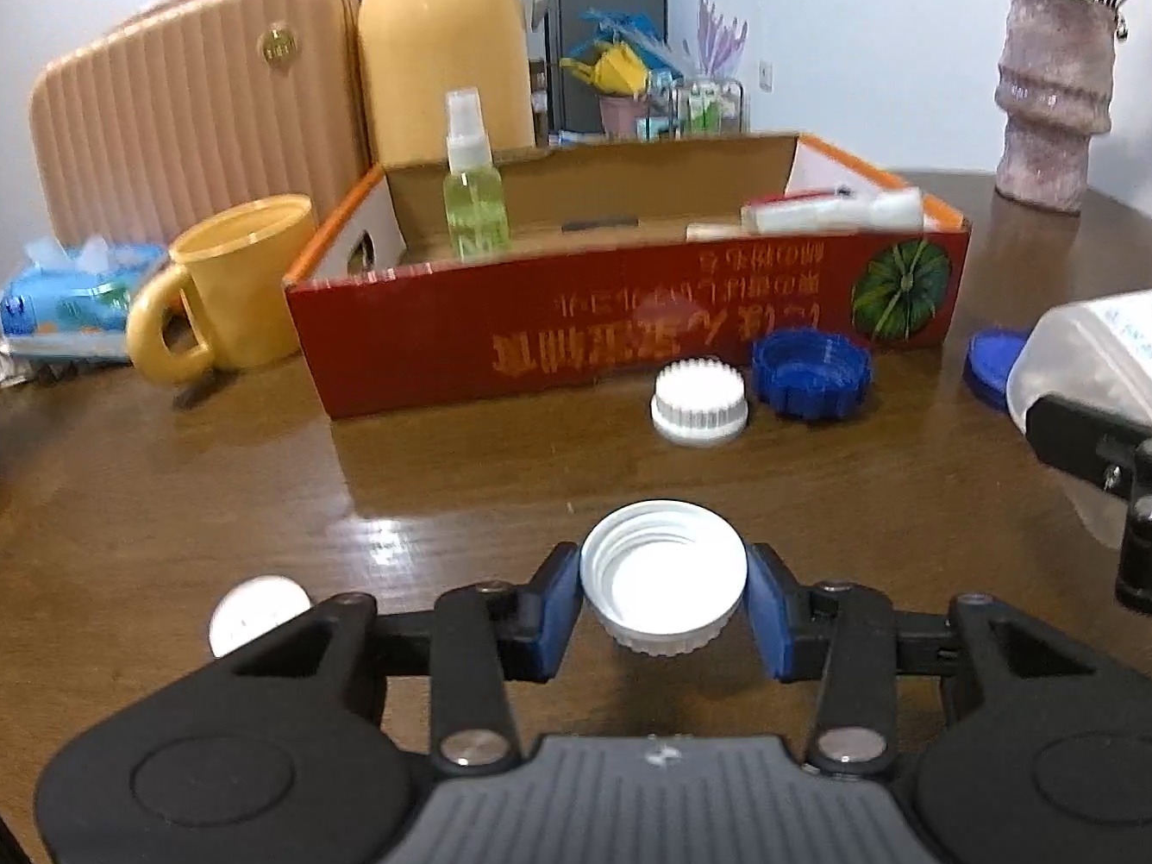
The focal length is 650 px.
<question>Can the hand, opened 0.7 inches, get around the ribbed white cap @ (x=699, y=402)?
A. Yes
B. No</question>
<answer>B</answer>
<question>Can the hand, opened 1 inch, get around the blue cap @ (x=811, y=361)?
A. Yes
B. No</question>
<answer>B</answer>
<question>Checking: how far is the yellow thermos jug @ (x=449, y=16) from the blue lid @ (x=992, y=361)?
A. 16.7 inches
B. 28.6 inches</question>
<answer>A</answer>
<question>I want to know how far the white screw cap @ (x=665, y=577) is from the green spray bottle @ (x=475, y=189).
A. 18.1 inches
B. 9.4 inches</question>
<answer>B</answer>
<question>Estimate, in the real 3D scene, the distance from the red cardboard tray @ (x=635, y=309) to the yellow mug @ (x=229, y=284).
A. 3.7 inches
B. 8.8 inches
C. 5.8 inches
D. 2.4 inches</question>
<answer>B</answer>
